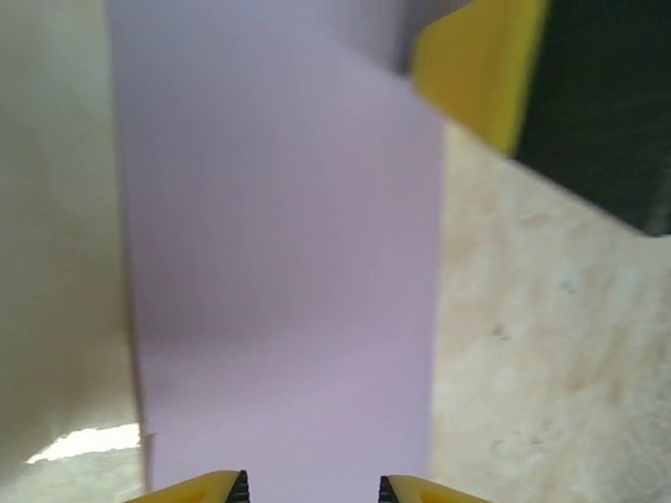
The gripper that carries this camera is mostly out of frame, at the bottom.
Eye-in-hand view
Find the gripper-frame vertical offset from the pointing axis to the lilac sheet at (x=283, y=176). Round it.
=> Up: 2 in.
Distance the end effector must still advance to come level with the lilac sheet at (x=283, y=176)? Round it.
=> ~2 in.
